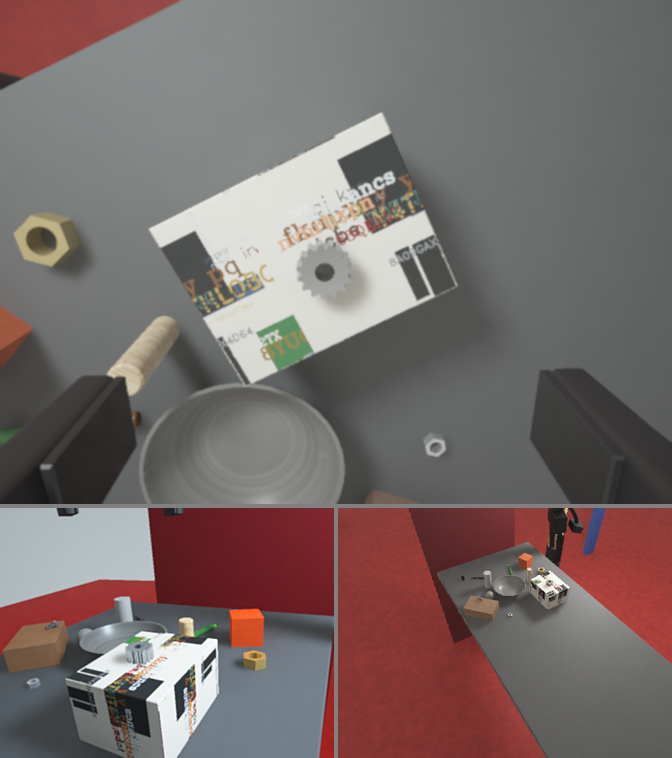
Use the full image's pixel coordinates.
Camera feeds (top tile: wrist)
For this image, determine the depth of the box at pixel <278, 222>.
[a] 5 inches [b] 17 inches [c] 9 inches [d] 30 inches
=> [c]
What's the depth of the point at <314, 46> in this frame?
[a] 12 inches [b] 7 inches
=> [a]
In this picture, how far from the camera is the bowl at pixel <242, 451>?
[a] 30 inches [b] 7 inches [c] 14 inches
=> [c]
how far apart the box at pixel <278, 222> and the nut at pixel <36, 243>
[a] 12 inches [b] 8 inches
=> [b]
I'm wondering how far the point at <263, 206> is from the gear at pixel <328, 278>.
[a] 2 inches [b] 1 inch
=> [a]
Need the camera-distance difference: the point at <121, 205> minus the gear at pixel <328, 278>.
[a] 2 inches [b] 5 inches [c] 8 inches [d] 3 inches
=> [d]
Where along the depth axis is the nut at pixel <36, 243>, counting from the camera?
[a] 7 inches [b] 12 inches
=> [b]
